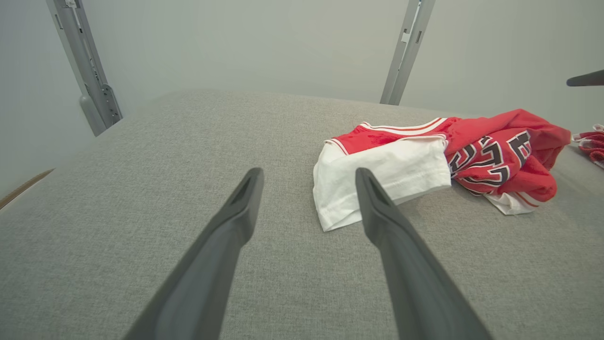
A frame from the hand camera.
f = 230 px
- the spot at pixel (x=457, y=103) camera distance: 827 mm.
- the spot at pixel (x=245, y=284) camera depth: 184 mm.
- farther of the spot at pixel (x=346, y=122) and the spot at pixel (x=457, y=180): The spot at pixel (x=346, y=122).
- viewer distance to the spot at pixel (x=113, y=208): 221 mm.
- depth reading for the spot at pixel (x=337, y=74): 774 mm.
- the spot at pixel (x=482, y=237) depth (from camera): 231 mm.
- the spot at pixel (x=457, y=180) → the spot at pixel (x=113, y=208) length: 380 mm.
